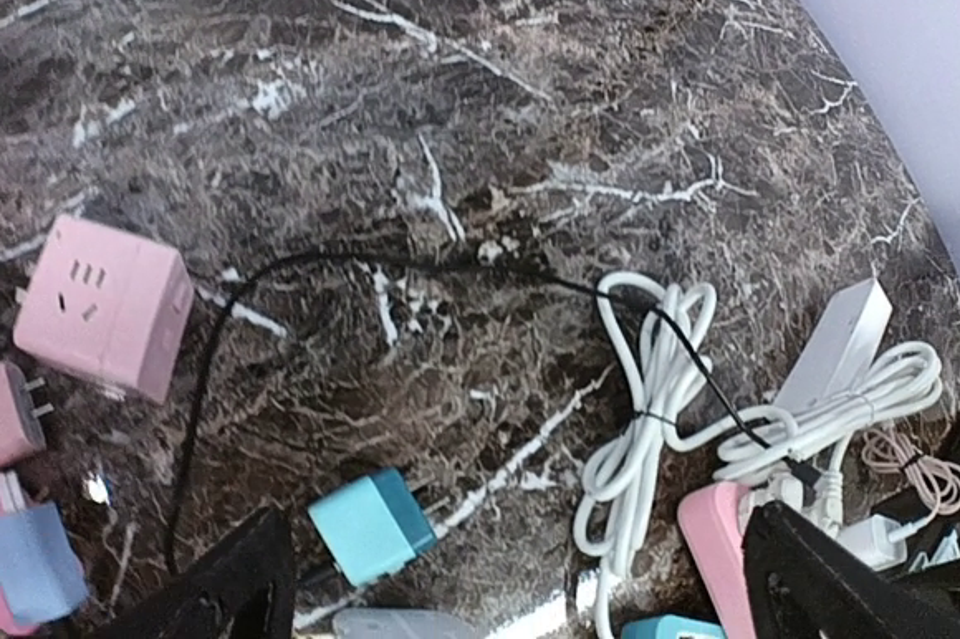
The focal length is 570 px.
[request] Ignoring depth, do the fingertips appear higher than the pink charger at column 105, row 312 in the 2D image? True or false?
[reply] false
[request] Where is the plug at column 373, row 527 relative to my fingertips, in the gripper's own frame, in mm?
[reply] left: 64, then down: 112, then forward: 87
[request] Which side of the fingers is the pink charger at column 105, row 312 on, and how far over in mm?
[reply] left: 161
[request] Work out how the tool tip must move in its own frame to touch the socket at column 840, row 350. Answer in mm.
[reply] right: 227, then down: 126, then forward: 233
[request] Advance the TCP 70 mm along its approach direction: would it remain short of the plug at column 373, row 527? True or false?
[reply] true
